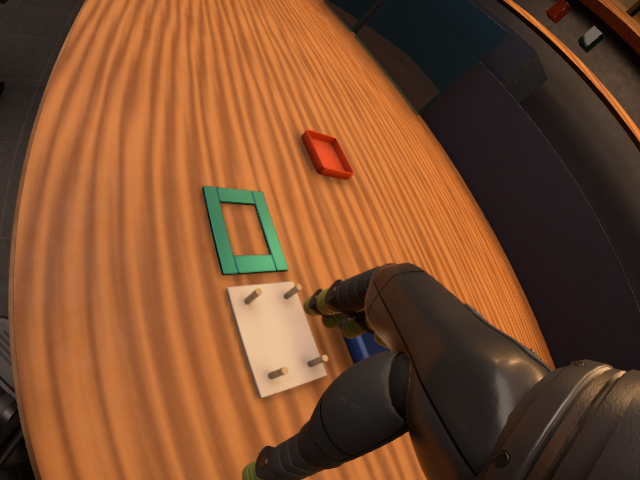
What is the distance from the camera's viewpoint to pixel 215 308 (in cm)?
42.1

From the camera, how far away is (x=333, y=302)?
0.580 ft

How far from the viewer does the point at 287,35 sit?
3.935 feet

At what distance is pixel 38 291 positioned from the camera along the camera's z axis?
0.275 meters

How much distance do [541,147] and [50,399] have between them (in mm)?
1832

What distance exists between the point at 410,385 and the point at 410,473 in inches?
21.19

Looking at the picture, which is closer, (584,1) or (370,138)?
(370,138)

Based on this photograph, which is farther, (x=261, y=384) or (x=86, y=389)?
(x=261, y=384)

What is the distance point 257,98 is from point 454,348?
0.817 meters

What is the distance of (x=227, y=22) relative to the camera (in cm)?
93.5

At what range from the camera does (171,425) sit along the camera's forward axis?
0.992 feet

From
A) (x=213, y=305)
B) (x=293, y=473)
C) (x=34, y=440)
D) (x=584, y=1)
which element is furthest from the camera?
(x=584, y=1)

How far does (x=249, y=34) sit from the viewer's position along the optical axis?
0.978m

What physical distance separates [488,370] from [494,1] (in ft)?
13.702

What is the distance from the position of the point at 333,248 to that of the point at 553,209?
1253mm

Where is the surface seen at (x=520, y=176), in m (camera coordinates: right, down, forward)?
(0.990, -0.314, 1.385)

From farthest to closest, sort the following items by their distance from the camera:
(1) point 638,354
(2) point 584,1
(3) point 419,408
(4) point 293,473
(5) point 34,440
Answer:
(2) point 584,1, (1) point 638,354, (5) point 34,440, (4) point 293,473, (3) point 419,408

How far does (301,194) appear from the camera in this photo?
0.670 metres

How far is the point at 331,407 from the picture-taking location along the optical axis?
97 millimetres

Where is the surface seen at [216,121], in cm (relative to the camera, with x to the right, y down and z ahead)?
(-21.5, -24.6, 62.5)

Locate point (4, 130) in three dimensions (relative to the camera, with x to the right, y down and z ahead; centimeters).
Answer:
(-175.1, -60.8, 113.3)

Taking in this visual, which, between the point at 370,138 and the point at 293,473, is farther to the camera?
the point at 370,138

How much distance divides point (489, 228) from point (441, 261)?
74.9cm
